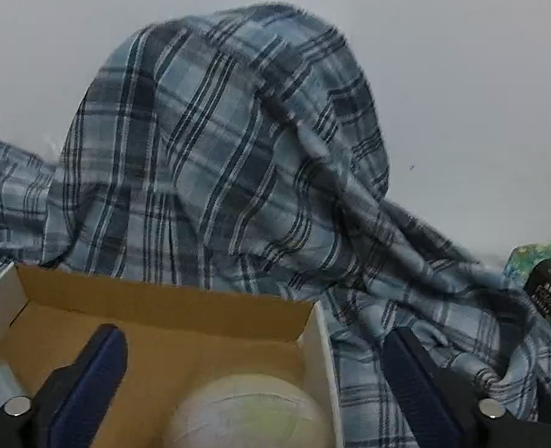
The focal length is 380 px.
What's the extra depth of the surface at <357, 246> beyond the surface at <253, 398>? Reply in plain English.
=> 132 mm behind.
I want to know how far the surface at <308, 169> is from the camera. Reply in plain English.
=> I'd estimate 255 mm.
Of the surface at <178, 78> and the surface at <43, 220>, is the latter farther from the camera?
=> yes
